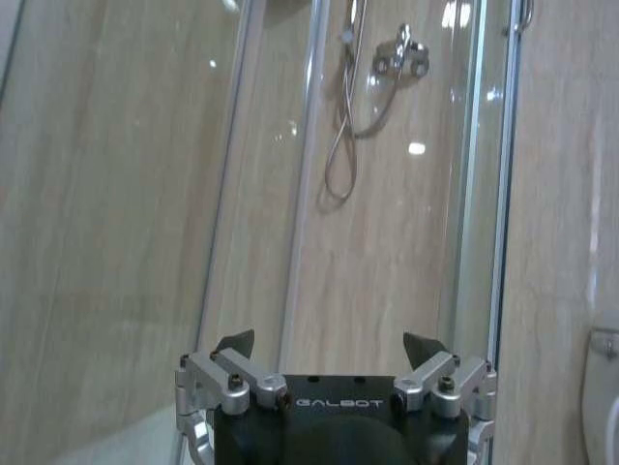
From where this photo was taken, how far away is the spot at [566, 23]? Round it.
I'd say 103 centimetres.

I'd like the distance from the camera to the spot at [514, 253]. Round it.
About 99 centimetres.

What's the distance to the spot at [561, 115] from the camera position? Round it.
I'd say 101 centimetres.

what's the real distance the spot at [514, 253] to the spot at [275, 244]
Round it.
Straight line: 78 centimetres.

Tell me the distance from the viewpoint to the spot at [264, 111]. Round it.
Depth: 116 centimetres.

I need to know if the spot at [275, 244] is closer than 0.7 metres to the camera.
no

